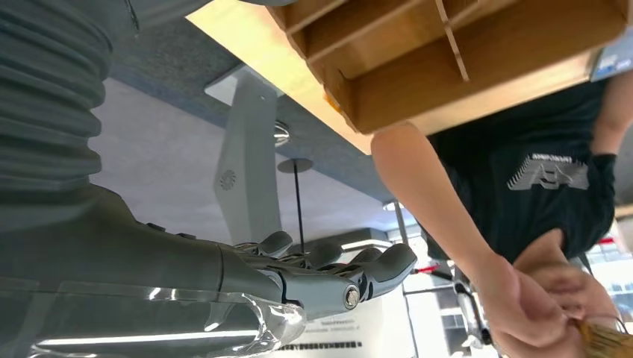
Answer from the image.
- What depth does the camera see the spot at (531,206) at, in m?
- 0.668m
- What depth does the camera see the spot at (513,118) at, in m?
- 0.672m
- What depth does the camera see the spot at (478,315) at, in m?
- 1.932m
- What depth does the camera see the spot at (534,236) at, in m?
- 0.665m
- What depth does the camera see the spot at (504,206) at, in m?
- 0.658m
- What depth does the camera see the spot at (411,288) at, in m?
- 6.230m
